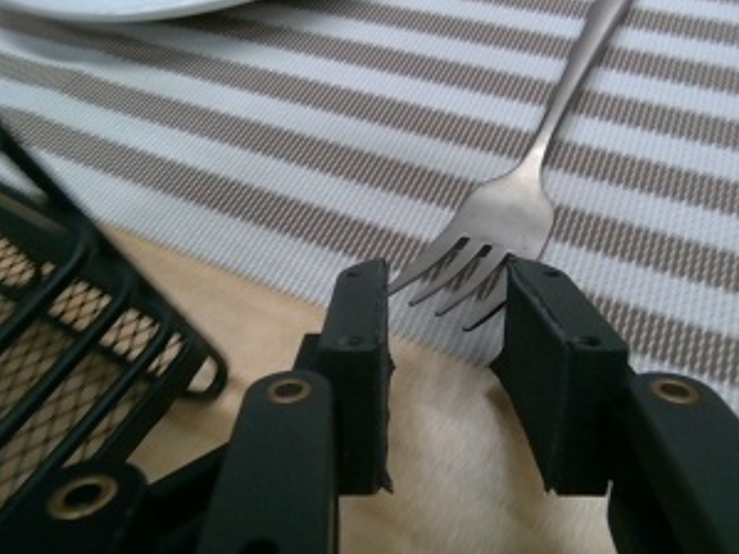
i need the depth for the surface at (446,300)
Measure in cm. A rough figure will do. Just the number. Answer: 12
Need depth of the surface at (661,345) from the camera. Measure in cm. A rough figure will do. Just the number. Answer: 11
Find the distance between the surface at (236,330) and the surface at (661,345). Measure in cm. A rough figure will do. Just the number. Answer: 10
Compared with the surface at (362,305), is the surface at (95,364) closer to the camera? (yes/no) Answer: no
